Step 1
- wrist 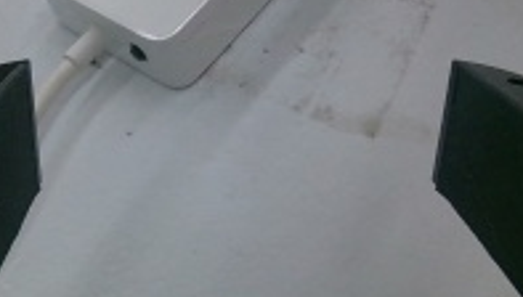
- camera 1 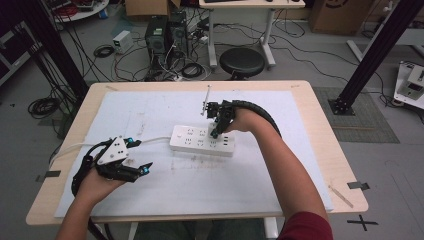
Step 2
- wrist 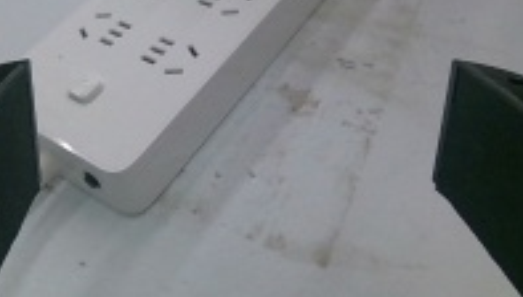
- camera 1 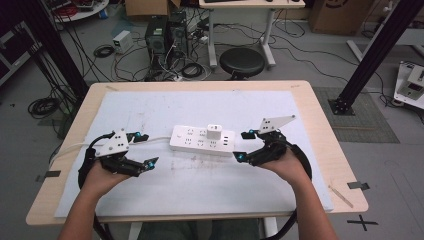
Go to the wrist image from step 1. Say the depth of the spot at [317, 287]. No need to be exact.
7 inches from the camera.

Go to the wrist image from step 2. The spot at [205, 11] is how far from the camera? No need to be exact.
It's roughly 10 inches from the lens.

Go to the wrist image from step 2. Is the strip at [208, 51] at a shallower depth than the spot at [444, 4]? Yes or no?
Yes

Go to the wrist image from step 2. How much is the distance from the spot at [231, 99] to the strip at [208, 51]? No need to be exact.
I'd say 1 inch.

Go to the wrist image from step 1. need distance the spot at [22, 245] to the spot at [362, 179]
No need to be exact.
5 inches

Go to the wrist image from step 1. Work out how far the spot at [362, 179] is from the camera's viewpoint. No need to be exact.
8 inches or so.

